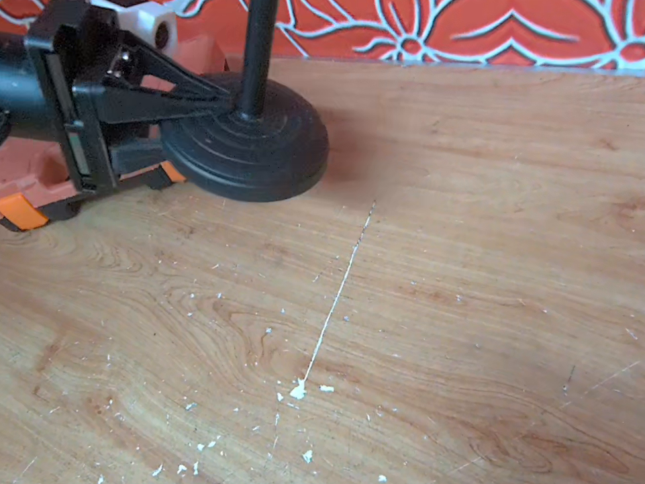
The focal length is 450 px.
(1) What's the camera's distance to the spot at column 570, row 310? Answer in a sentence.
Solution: Seen from the camera, the spot at column 570, row 310 lies at a depth of 0.284 m.
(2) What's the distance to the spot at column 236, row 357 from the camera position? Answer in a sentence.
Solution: The camera's distance to the spot at column 236, row 357 comes out to 0.348 m.
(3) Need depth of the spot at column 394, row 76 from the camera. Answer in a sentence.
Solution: The spot at column 394, row 76 lies at roughly 0.520 m from the camera.
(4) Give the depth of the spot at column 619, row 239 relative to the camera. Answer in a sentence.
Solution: Along the camera's viewing axis, the spot at column 619, row 239 is 0.304 m out.
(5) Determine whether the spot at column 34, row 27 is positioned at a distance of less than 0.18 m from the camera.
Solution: nope
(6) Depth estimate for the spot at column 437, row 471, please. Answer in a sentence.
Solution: Measured from the camera, the spot at column 437, row 471 is 0.249 m away.
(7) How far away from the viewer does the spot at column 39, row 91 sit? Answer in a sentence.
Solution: Looking through the camera, the spot at column 39, row 91 is about 0.284 m away.
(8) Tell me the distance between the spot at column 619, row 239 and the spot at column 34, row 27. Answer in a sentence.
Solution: Measured point to point, the spot at column 619, row 239 and the spot at column 34, row 27 are 0.380 m apart.
